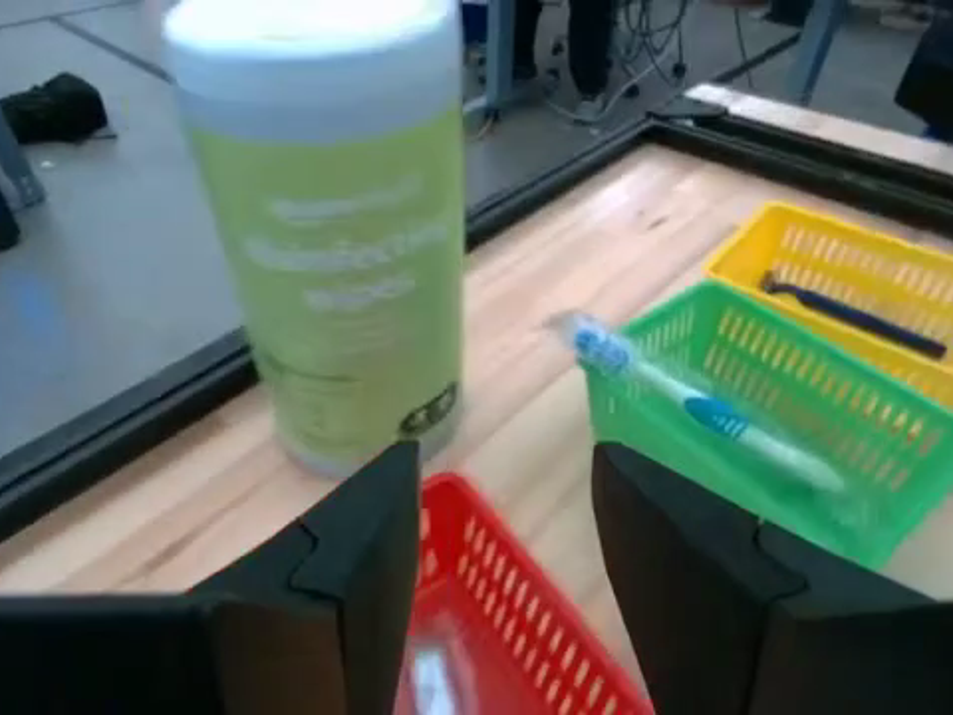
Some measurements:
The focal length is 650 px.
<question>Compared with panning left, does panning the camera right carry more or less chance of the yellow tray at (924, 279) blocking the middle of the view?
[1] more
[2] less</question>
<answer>1</answer>
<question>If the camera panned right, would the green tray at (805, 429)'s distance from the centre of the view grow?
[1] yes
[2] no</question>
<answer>2</answer>
